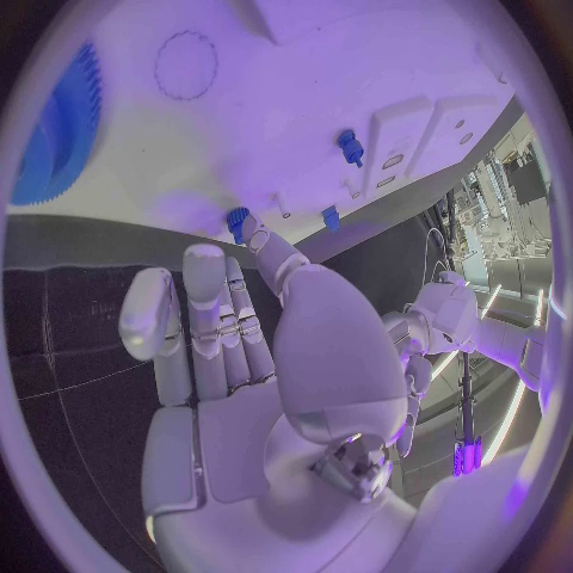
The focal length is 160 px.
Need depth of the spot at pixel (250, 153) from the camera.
Around 8.3 centimetres
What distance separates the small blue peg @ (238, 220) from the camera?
Around 12.7 centimetres
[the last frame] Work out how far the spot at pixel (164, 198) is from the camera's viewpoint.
Around 8.2 centimetres
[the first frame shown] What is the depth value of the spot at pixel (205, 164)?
Around 7.7 centimetres
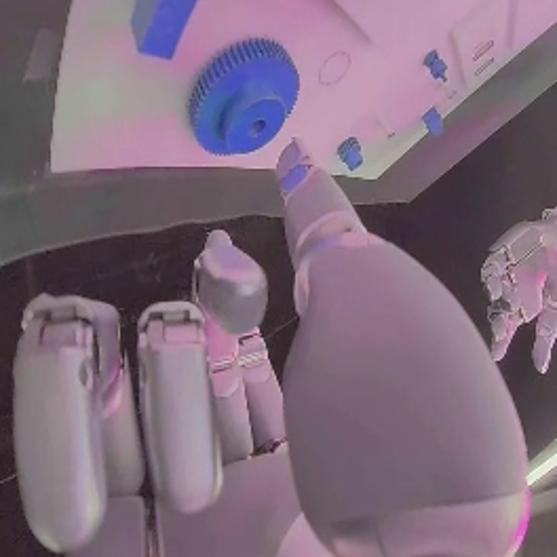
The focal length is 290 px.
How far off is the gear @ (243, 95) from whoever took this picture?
Around 12.6 centimetres
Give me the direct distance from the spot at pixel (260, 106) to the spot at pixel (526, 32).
Around 31.6 centimetres
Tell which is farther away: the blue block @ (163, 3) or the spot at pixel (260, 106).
The spot at pixel (260, 106)
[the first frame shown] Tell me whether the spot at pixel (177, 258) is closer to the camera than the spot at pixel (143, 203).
No
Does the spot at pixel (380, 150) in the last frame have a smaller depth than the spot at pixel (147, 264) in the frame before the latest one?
No
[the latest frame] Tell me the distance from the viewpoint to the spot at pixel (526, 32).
Around 18.8 centimetres
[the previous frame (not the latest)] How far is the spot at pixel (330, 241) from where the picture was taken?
Around 38.2 centimetres
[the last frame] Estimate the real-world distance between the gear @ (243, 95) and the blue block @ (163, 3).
Around 6.5 centimetres
